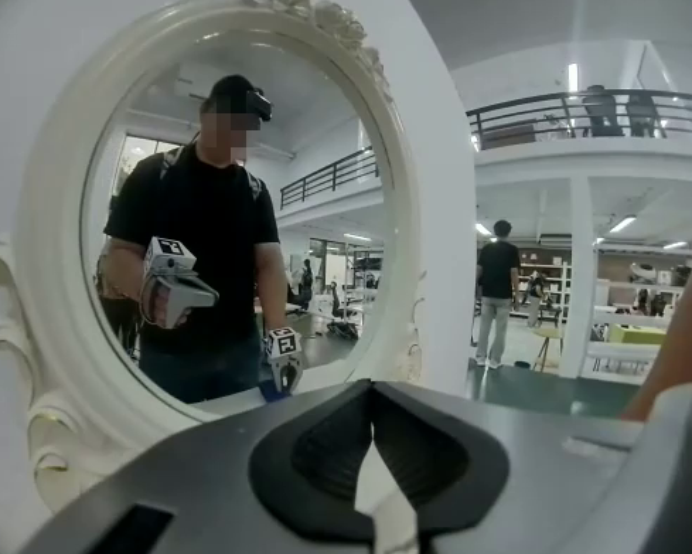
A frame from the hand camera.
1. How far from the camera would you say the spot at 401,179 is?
approx. 15.8 in
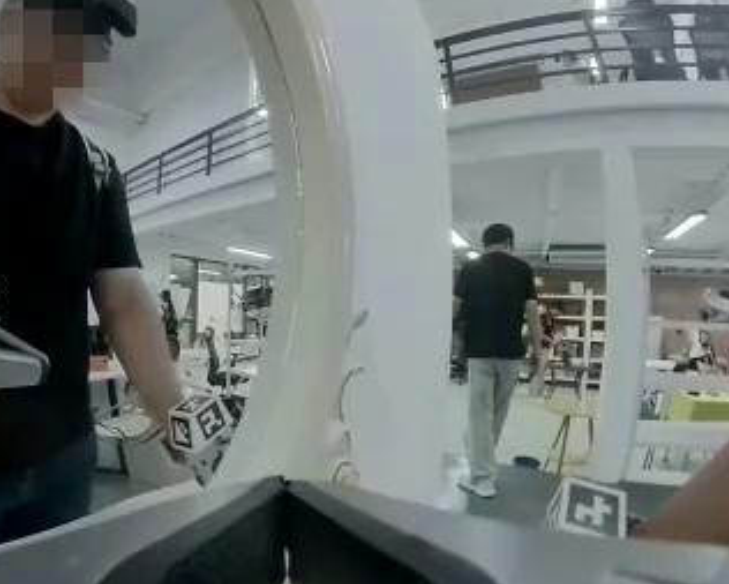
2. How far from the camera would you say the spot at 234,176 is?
approx. 166.4 in
